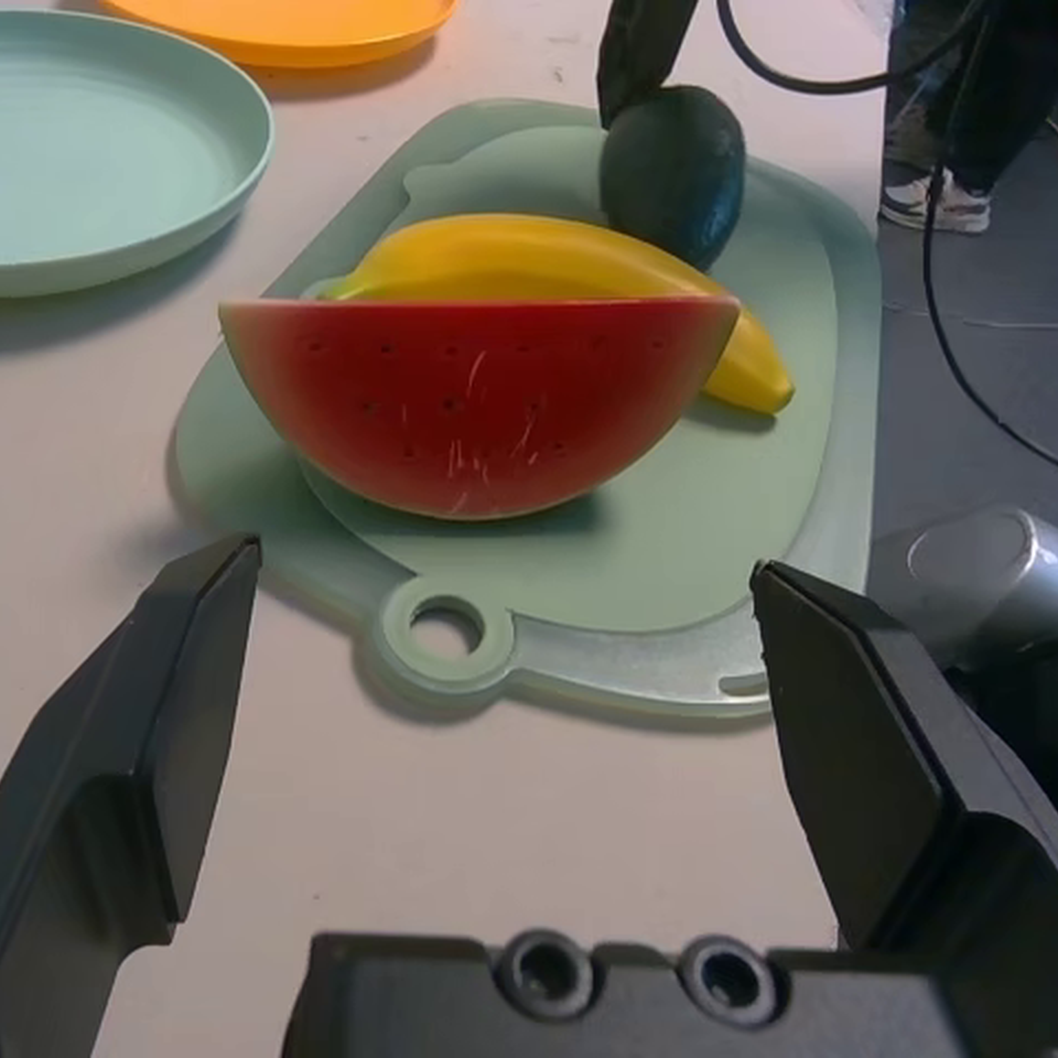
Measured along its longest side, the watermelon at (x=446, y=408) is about 11 centimeters.
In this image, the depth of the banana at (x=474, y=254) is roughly 31 centimeters.
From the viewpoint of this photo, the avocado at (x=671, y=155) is 34 centimeters away.
